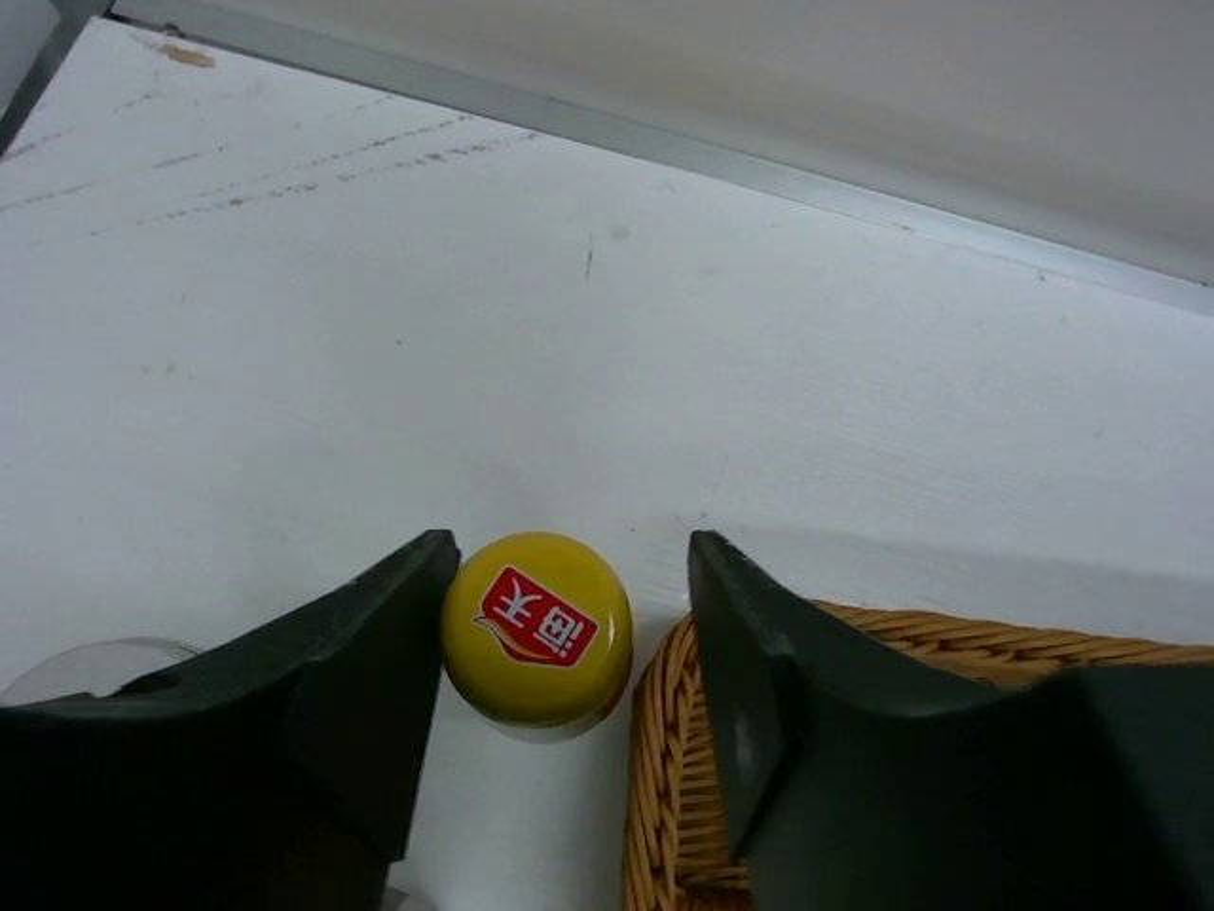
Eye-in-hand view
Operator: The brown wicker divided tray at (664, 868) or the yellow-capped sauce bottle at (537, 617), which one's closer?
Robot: Of the yellow-capped sauce bottle at (537, 617) and the brown wicker divided tray at (664, 868), nearest the camera position is the yellow-capped sauce bottle.
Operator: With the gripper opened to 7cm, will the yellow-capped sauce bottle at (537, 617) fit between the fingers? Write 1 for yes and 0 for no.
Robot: 1
